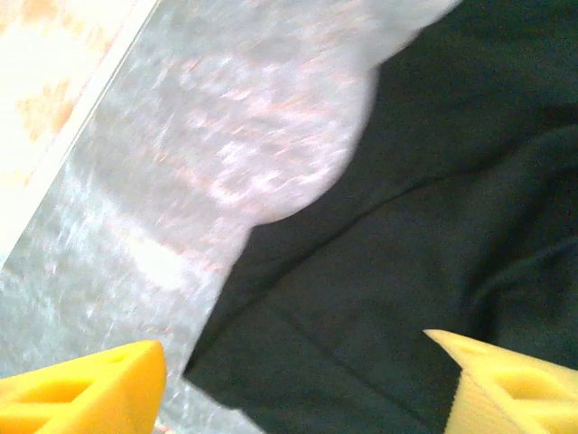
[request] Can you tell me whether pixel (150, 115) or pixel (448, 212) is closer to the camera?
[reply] pixel (448, 212)
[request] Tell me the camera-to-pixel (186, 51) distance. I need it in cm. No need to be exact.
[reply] 23
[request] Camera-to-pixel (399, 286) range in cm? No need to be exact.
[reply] 21
